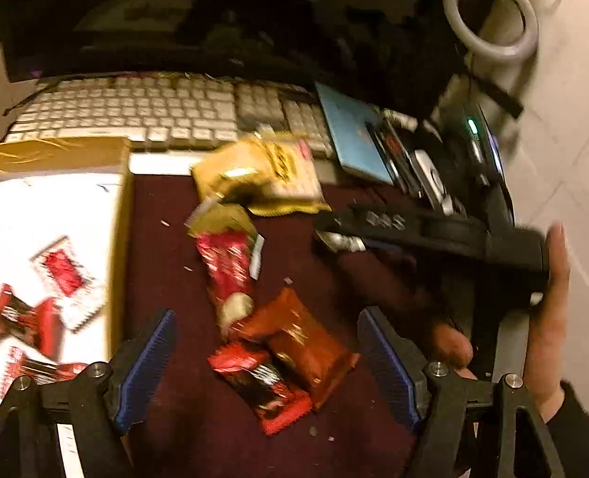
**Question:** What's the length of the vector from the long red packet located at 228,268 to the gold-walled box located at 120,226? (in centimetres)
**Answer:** 8.0 centimeters

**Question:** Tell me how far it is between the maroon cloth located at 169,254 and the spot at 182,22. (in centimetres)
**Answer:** 29.0 centimeters

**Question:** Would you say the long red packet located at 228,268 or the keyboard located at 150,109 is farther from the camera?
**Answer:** the keyboard

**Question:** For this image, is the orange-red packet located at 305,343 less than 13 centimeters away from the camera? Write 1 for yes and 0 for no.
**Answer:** 0

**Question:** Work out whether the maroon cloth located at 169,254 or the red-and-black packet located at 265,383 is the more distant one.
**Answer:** the maroon cloth

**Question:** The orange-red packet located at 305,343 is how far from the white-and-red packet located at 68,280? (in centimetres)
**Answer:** 15.7 centimeters

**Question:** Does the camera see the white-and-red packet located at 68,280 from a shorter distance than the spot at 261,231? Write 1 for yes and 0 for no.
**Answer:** 1

